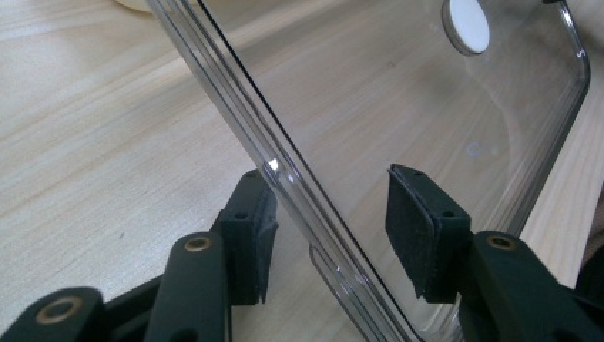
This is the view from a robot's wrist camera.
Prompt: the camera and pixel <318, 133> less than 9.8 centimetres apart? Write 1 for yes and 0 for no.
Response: 0

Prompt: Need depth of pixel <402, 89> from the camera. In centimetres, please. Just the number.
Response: 19.3

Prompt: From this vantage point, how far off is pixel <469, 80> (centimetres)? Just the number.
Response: 21.7

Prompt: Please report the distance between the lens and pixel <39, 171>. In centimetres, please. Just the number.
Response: 11.5

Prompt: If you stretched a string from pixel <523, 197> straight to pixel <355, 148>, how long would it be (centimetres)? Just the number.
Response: 10.7

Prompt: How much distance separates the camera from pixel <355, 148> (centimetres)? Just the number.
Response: 16.1

